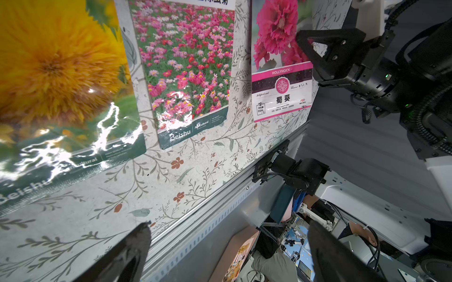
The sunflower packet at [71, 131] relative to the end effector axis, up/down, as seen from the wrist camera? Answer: 1.6 inches up
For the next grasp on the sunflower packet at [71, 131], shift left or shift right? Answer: left
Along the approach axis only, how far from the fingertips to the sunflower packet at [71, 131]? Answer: approx. 1.8 inches
